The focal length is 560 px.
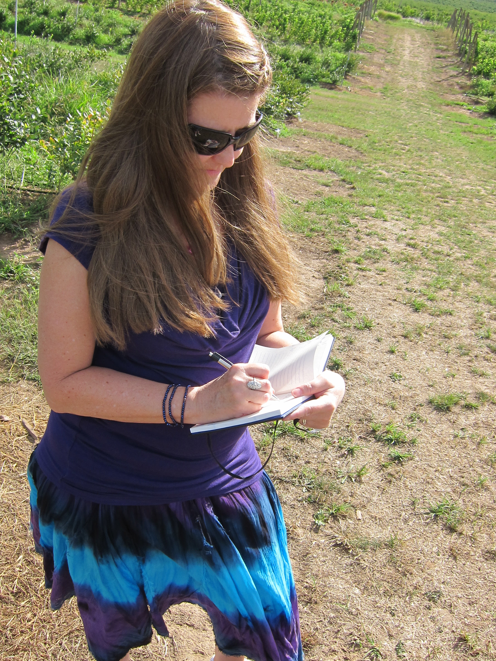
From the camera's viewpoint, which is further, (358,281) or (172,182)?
(358,281)

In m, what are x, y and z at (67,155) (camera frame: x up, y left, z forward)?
(1.53, 1.58, 4.95)

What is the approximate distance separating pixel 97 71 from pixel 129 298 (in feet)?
33.3

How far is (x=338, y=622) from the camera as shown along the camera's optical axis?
88.0 inches

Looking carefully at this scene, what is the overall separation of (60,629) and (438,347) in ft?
11.0

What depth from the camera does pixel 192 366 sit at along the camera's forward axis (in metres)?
1.32

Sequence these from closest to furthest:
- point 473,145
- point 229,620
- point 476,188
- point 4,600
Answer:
point 229,620, point 4,600, point 476,188, point 473,145

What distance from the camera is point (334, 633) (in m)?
2.19

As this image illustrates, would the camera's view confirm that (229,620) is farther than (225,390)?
Yes

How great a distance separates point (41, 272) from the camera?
3.73 ft

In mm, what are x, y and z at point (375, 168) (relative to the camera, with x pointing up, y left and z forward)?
(2473, -1959, 8734)

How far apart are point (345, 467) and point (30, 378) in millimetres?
1864

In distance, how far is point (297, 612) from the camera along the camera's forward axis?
5.05 feet

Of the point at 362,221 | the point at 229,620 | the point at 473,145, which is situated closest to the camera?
the point at 229,620

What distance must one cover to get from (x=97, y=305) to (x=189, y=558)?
0.70m

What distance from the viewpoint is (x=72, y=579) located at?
140 cm

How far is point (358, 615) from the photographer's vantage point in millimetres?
2279

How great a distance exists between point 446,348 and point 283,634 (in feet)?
10.9

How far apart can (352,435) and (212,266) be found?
2217mm

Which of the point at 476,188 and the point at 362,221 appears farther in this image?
the point at 476,188

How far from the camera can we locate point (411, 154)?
10.0 m

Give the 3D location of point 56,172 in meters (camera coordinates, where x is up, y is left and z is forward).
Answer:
(1.44, 1.74, 5.13)

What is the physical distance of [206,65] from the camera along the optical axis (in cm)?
113
